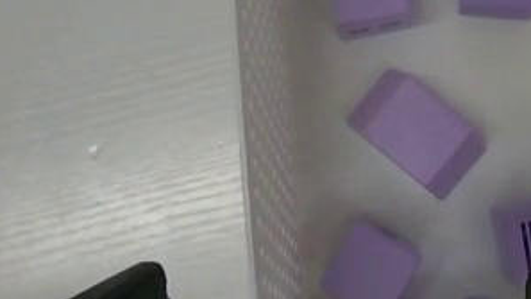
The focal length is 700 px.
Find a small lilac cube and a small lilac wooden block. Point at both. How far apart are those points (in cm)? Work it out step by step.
Small lilac cube: pixel (372, 2), depth ≈ 26.9 cm
Small lilac wooden block: pixel (372, 269), depth ≈ 27.1 cm
Offset across the image ≈ 10.2 cm
Depth offset = 27.1 - 26.9 = 0.2 cm
Total distance = √(offset across the image² + depth offset²) = √(10.2² + 0.2²) = 10.2 cm
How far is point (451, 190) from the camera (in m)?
0.300
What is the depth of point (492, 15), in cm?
29.5
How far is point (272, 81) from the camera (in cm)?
26.1
